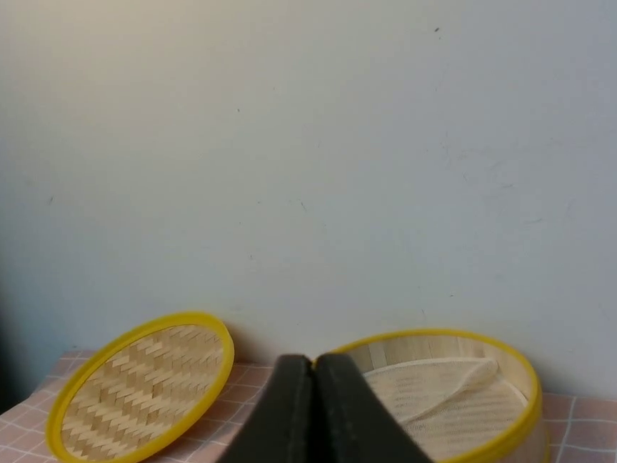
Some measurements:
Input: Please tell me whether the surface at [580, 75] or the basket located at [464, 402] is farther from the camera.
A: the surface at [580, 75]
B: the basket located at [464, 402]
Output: B
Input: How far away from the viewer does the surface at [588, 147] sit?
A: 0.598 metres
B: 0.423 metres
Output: A
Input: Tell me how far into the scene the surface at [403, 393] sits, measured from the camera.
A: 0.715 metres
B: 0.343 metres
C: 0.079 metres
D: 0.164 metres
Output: A
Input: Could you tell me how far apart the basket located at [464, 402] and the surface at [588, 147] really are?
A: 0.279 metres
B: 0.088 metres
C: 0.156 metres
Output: A
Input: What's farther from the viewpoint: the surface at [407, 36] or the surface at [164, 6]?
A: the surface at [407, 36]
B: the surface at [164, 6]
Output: B
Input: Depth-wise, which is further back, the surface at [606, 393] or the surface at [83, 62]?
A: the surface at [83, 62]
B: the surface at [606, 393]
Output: A
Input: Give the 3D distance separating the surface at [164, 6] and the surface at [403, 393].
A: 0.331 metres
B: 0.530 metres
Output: B
